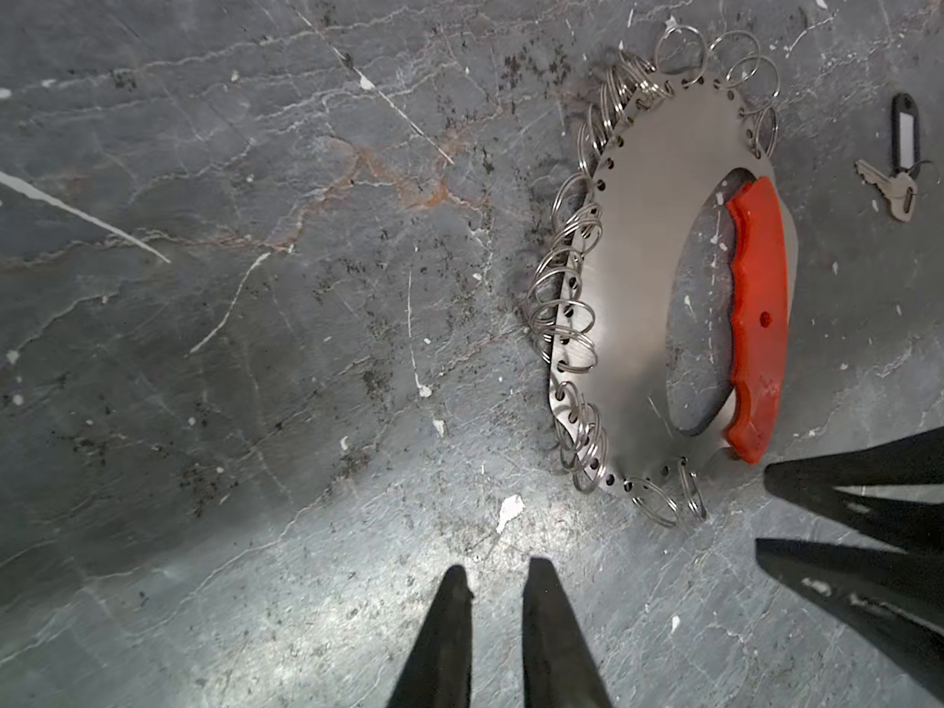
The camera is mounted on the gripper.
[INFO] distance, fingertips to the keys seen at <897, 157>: 12.8 in
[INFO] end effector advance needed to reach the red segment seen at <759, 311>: 5.2 in
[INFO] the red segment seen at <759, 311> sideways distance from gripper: right by 4.6 in
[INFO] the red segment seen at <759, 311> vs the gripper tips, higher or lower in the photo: higher
